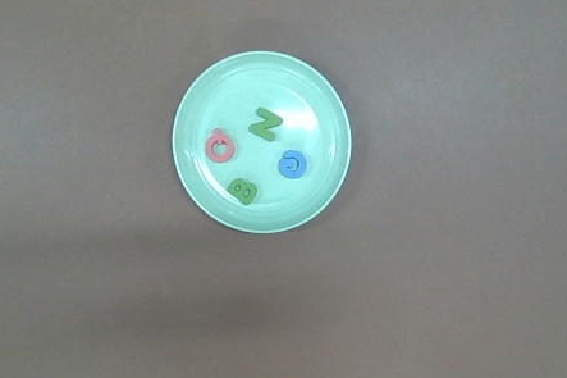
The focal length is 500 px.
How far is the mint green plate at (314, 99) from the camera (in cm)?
54.9
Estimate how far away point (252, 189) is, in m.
0.576
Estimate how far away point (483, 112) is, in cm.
55.9
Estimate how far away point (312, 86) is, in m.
0.549
